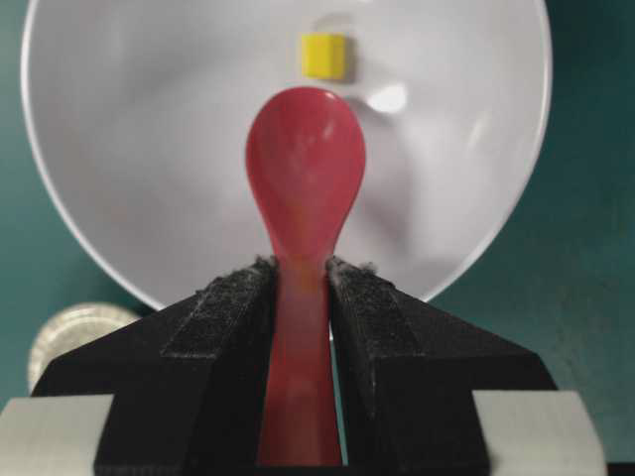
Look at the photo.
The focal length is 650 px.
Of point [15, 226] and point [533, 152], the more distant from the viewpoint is point [15, 226].
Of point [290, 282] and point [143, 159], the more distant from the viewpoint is point [143, 159].
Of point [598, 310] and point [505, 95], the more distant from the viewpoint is point [598, 310].
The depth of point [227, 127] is 9.6 in.
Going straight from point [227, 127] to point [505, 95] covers 4.1 in.
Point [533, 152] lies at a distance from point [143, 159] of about 5.2 in.
